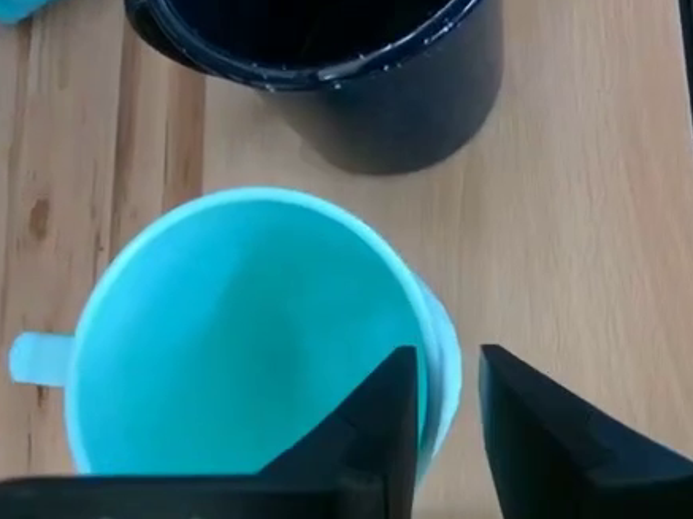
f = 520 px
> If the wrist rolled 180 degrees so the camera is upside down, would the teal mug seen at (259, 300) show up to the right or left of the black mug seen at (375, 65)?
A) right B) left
A
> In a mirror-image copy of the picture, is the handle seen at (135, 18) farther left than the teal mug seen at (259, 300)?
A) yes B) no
B
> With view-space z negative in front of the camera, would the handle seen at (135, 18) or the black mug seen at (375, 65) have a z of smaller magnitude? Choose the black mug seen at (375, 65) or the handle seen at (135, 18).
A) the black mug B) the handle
A
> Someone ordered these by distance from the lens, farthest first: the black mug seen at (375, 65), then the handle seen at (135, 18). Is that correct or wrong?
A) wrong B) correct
A
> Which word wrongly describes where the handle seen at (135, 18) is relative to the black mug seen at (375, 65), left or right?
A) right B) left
A
